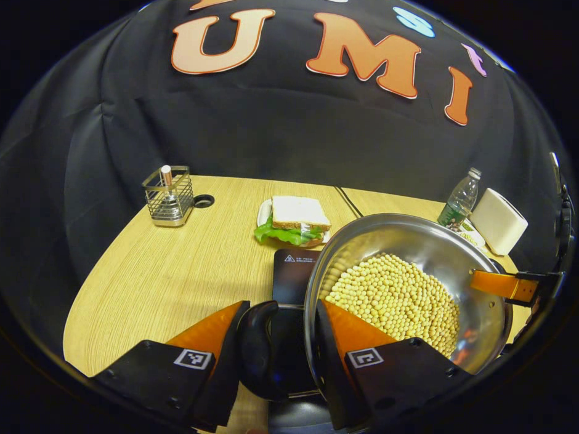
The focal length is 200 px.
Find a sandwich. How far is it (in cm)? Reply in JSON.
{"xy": [297, 223], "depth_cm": 34.5}
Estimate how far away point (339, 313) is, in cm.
11.4
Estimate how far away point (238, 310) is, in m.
0.128
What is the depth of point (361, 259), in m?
0.218
